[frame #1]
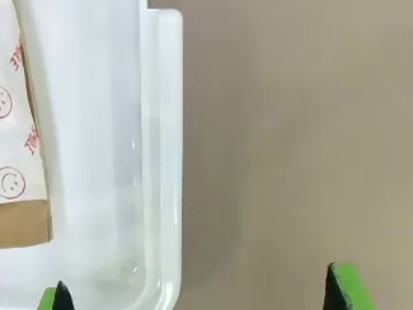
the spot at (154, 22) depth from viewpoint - 192 millimetres
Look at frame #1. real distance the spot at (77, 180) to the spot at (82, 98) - 44 millimetres
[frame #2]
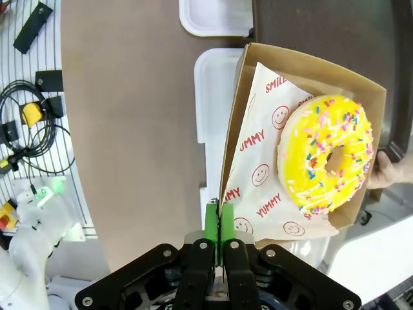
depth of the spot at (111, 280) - 84 millimetres
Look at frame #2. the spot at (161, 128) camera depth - 461 millimetres
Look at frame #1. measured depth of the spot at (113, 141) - 231 millimetres
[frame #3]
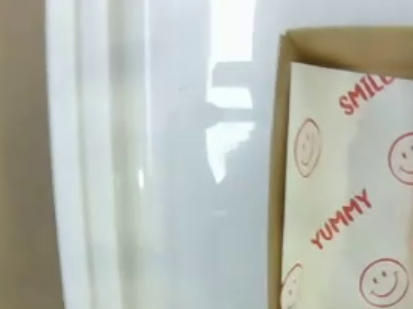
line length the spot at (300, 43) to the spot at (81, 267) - 97 millimetres
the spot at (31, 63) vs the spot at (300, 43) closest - The spot at (300, 43)
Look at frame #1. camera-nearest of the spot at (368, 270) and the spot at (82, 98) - The spot at (82, 98)
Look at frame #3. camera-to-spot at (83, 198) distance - 174 millimetres
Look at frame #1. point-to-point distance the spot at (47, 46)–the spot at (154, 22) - 58 millimetres
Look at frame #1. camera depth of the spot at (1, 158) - 228 millimetres
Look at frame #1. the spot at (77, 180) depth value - 236 millimetres
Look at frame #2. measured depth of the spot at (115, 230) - 528 millimetres
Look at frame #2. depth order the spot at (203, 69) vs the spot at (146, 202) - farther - The spot at (146, 202)
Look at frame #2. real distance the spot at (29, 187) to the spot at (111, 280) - 712 millimetres
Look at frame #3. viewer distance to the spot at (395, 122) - 178 millimetres
